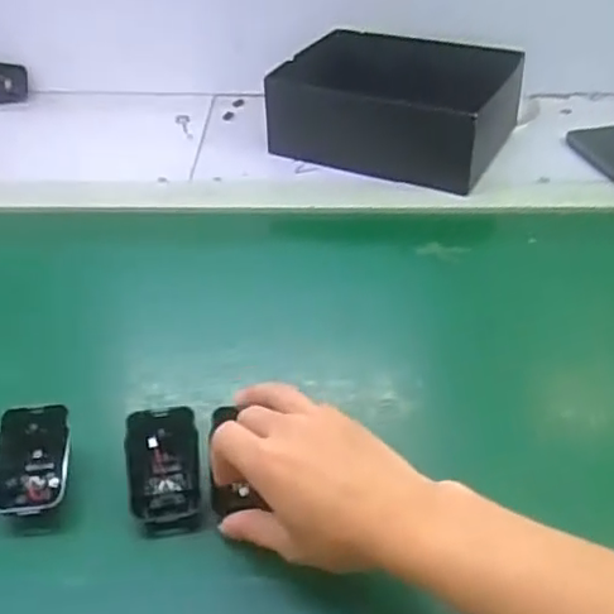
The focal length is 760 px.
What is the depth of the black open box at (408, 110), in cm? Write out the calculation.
Opposite edges: (263, 87), (517, 118)
True size ≈ 27.7 cm
Size in pixels = √((517 − 263)² + (118 − 87)²) = 256 px
Distance = focal length × true size ÷ size in pixels = 760 × 27.7 ÷ 256 = 82.2 cm
